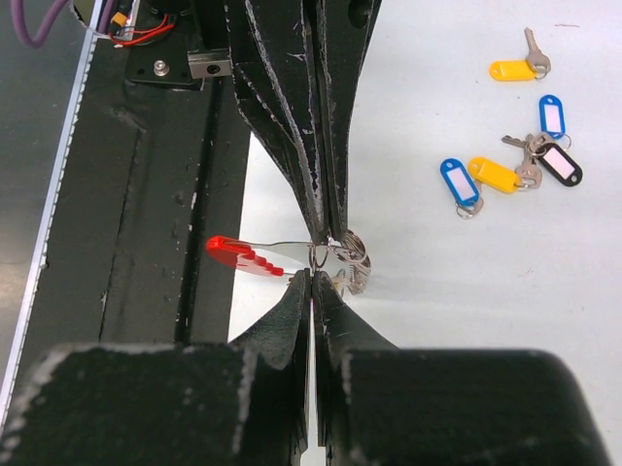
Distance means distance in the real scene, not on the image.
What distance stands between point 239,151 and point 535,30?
12.90 inches

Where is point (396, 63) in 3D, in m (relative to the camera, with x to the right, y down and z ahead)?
(0.080, -0.170, 0.374)

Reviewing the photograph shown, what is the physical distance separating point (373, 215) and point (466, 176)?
0.307 feet

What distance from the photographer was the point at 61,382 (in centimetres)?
3.3

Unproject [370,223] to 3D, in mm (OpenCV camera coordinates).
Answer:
(49, -10, 337)

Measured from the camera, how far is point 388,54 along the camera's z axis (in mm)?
375

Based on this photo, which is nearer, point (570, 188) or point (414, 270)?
point (414, 270)

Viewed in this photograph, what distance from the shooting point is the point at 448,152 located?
35.5cm

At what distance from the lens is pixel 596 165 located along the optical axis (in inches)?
14.06

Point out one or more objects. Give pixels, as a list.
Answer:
- keyring (340,258)

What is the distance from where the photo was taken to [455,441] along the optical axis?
30 millimetres

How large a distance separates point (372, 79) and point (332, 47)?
0.265m

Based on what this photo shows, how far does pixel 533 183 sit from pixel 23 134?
1.532ft

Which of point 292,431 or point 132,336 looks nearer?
point 292,431

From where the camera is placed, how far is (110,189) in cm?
33.2

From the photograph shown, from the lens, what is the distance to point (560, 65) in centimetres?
37.9

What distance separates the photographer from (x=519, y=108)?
0.368m

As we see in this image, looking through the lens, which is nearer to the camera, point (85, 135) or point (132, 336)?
point (132, 336)
